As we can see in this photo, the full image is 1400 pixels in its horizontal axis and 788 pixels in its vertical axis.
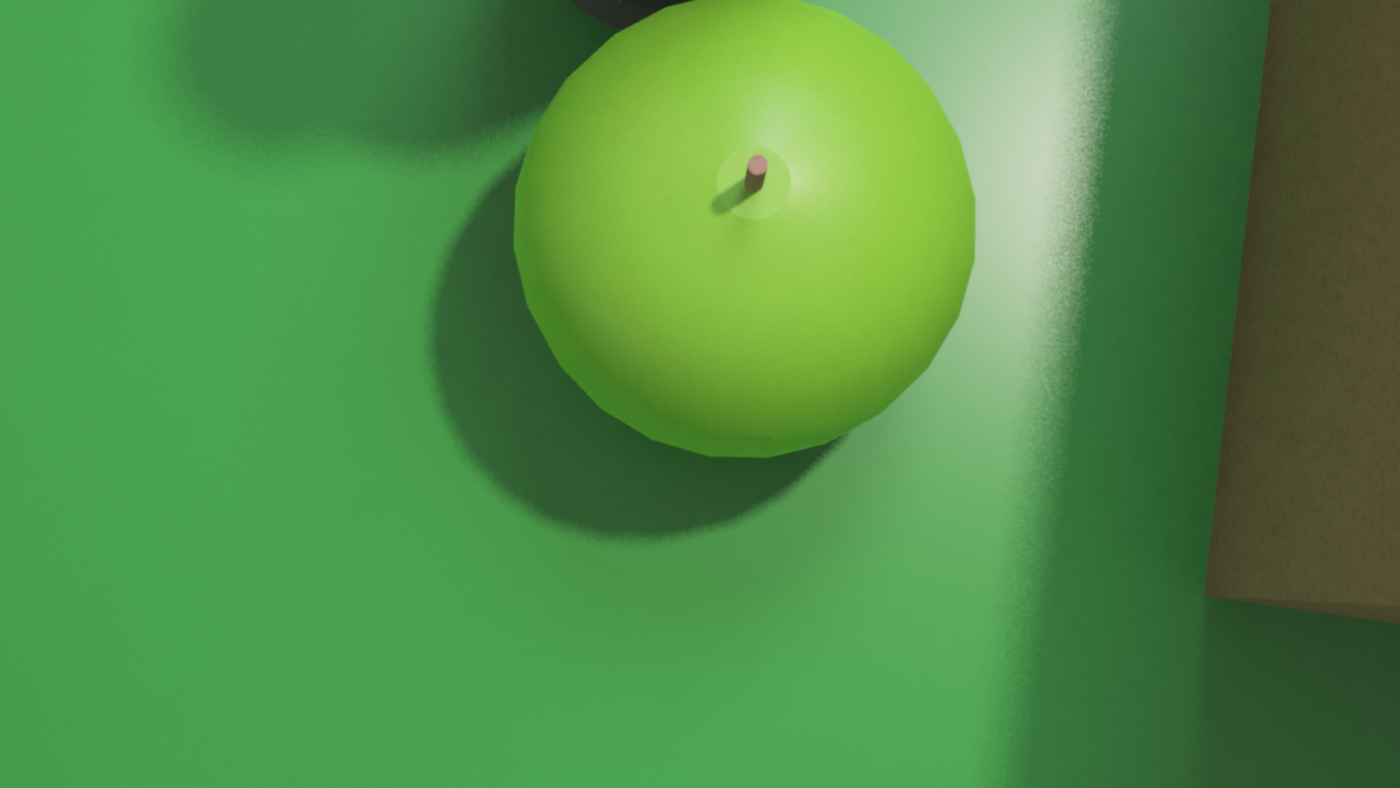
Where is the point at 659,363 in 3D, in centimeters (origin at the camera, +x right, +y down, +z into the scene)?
(-0.5, -0.4, 23.2)

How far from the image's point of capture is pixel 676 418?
0.239m

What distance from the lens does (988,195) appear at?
0.941 feet

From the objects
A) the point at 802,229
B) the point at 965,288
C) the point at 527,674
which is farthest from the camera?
the point at 527,674

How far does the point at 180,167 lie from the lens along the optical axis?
285 mm

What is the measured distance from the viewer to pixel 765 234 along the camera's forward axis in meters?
0.224

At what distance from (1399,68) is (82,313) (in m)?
0.199

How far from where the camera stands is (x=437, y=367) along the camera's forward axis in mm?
283

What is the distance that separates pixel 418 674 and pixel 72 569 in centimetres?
5.7

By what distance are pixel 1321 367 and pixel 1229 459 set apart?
0.038 m

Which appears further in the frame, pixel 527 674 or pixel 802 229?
pixel 527 674

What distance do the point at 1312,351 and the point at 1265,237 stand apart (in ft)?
0.112

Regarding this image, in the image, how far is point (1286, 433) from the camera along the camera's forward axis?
0.253 metres

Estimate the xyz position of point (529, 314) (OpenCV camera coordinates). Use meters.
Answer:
(-0.027, -0.013, 0.284)

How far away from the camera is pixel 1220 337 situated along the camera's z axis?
0.285 meters

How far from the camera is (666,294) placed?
0.227 m

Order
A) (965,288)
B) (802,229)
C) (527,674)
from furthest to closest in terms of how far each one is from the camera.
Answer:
(527,674) > (965,288) > (802,229)

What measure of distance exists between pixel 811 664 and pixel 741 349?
71 mm

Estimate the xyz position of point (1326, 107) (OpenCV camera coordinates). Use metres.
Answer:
(0.091, -0.042, 0.256)

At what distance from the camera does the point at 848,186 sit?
0.742 feet

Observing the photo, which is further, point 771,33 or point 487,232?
point 487,232

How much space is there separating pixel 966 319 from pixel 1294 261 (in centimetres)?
5.2
